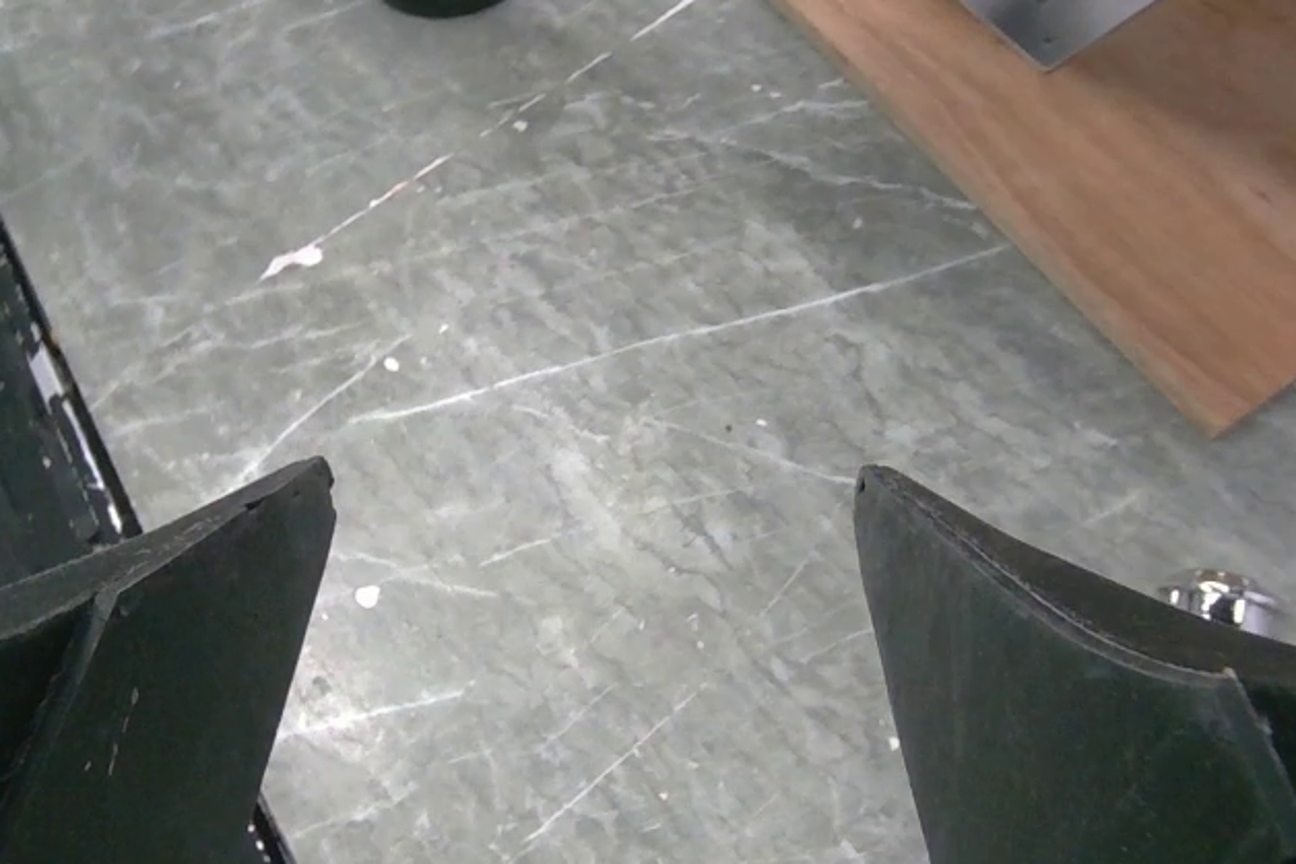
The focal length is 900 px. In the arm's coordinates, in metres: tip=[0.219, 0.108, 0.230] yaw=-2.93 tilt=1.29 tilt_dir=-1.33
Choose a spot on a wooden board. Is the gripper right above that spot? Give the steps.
Wooden board: at (1226, 174)
Going straight down, the gripper lands at: (680, 649)
Offset right in the image ~ 0.246 m
Offset up in the image ~ 0.194 m
Image right, in the arm's axes = (cos(yaw), sin(yaw)) = (cos(-2.93), sin(-2.93)) = (-0.978, -0.210)
Image up, in the arm's axes = (-sin(yaw), cos(yaw)) = (0.210, -0.978)
Move = offset right * image right + offset up * image up = 0.246 * (-0.978, -0.210) + 0.194 * (0.210, -0.978) = (-0.200, -0.241) m
Goal = tip + move = (0.219, 0.108) + (-0.200, -0.241) = (0.019, -0.133) m
Length of the move = sqrt((-0.200)**2 + (-0.241)**2) = 0.313 m
Lined up (within 0.02 m)? 0.313 >= 0.02, so no
